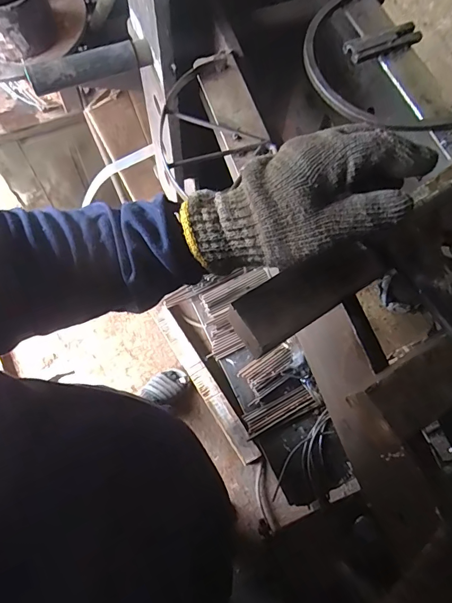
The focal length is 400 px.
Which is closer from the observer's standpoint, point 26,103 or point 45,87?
point 45,87

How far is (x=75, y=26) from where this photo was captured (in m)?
0.627

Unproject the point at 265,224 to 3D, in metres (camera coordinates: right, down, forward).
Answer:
(0.027, -0.053, 0.277)

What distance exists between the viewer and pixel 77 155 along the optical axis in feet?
3.560

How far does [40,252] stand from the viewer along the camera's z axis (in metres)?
0.287

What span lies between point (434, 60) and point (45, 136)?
1831 millimetres

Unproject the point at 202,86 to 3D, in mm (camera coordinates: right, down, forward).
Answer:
(-28, -252, 474)

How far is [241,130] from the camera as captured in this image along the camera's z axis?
44.6 centimetres

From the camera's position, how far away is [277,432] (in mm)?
904

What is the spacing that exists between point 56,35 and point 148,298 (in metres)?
0.513

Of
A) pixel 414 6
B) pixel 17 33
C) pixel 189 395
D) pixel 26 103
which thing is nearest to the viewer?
pixel 17 33

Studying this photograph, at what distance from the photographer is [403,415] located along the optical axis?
1.049 ft

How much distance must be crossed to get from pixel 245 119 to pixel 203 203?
20.5cm

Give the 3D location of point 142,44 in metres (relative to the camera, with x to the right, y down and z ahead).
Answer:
(-0.107, -0.331, 0.522)

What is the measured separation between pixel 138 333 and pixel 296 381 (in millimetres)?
641

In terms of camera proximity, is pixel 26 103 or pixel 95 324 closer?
pixel 26 103

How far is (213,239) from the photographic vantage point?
292 mm

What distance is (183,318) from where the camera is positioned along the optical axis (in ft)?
4.450

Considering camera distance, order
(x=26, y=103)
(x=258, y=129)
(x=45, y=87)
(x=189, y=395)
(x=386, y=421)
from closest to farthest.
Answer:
(x=386, y=421)
(x=258, y=129)
(x=45, y=87)
(x=26, y=103)
(x=189, y=395)

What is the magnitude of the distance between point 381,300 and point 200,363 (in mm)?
671

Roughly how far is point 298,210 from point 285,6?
1.485ft

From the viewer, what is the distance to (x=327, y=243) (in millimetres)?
275

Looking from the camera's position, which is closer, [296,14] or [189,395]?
[296,14]
